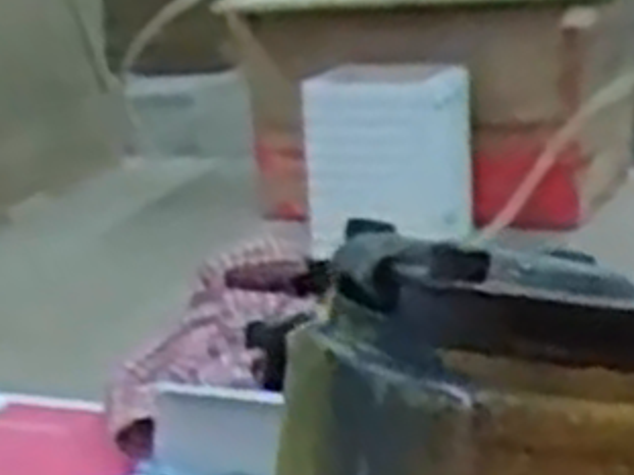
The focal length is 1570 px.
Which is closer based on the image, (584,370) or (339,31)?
(584,370)

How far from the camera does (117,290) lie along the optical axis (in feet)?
4.441

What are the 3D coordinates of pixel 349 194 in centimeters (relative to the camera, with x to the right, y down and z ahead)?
(2.6, -3.4, 125.2)

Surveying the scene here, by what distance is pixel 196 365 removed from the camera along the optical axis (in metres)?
0.959

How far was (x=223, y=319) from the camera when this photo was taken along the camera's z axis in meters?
1.032

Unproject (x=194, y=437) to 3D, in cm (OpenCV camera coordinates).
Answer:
(-6.6, 10.8, 84.4)

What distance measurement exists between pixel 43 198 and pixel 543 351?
53.76 inches

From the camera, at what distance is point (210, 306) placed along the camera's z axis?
3.375 ft

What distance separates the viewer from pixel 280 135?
1.426 meters

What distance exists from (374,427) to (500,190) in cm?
114.1

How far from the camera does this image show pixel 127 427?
0.892 meters

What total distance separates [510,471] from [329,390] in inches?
1.25

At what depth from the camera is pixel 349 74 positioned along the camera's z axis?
1.304m

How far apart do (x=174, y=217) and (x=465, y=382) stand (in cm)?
125.4

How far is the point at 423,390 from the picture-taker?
8.27 inches

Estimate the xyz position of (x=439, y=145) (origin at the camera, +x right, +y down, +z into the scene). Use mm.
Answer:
(101, -76, 1311)

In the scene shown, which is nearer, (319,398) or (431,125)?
(319,398)

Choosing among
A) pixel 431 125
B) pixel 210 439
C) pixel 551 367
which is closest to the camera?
pixel 551 367

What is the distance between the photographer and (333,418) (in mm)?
228

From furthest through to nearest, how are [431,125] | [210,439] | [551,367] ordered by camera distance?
[431,125], [210,439], [551,367]

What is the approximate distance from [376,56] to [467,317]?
1.167 metres

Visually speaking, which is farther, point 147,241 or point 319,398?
point 147,241

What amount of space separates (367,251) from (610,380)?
39 mm
